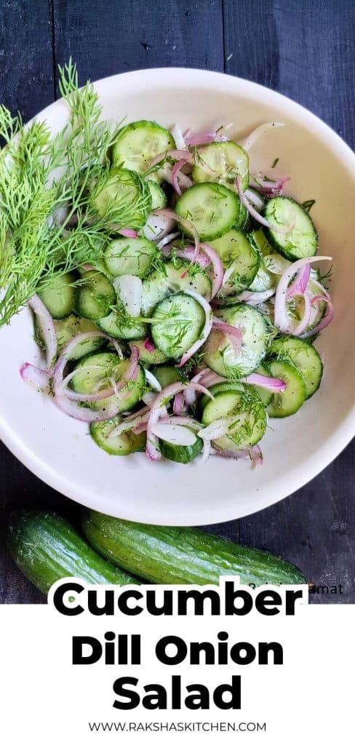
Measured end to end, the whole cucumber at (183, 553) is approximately 0.142m.
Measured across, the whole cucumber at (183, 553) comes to 0.035m.
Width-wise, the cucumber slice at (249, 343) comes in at 0.043m.
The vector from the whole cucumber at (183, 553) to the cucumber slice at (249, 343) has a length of 0.149m.
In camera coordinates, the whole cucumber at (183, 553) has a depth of 0.623m.
